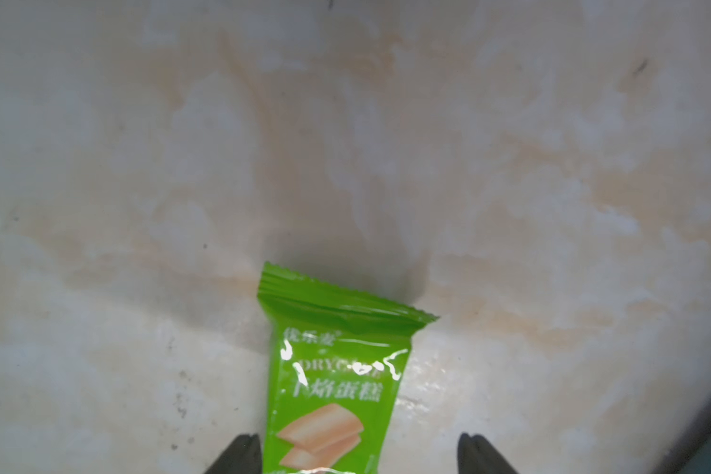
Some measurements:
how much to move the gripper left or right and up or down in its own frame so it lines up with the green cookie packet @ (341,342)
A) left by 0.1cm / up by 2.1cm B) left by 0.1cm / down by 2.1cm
A) left by 0.1cm / up by 2.1cm
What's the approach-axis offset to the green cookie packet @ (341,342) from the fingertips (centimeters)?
1.4cm
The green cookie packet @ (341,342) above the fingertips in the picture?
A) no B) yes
B) yes
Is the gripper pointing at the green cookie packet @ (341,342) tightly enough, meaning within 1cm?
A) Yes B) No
B) No
